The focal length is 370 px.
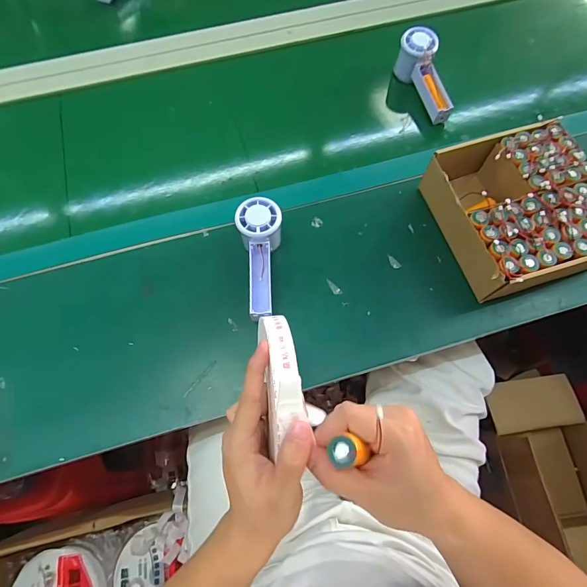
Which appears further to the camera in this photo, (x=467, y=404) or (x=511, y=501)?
(x=511, y=501)

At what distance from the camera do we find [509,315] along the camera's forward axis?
0.47 metres

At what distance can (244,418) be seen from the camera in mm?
272

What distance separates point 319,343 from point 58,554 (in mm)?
764

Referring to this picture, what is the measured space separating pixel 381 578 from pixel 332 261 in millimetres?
349

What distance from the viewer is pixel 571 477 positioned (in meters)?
0.88

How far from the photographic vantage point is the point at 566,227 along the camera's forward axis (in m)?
0.44

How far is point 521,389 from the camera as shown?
0.96 m

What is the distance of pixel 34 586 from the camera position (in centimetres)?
74.7

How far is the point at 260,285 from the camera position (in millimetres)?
470

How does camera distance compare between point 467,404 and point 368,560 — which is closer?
point 368,560

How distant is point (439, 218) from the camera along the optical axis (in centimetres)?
50.7

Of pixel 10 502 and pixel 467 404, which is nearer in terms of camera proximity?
pixel 467 404

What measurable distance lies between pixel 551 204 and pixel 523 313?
0.14 metres

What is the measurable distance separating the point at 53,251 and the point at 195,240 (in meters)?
0.20

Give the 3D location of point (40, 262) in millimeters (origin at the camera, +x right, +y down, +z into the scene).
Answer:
(-354, -44, 515)

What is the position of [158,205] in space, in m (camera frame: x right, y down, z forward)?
(-0.202, -0.132, 0.551)

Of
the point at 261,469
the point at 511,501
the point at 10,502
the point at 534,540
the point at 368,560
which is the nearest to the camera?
the point at 261,469

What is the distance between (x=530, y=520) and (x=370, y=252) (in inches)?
26.22

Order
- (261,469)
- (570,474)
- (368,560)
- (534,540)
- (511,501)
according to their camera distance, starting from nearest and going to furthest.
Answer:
(261,469), (534,540), (368,560), (511,501), (570,474)

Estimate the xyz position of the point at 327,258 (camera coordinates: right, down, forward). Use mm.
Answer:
(47, -49, 508)

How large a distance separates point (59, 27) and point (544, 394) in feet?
5.15

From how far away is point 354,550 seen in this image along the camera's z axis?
405mm
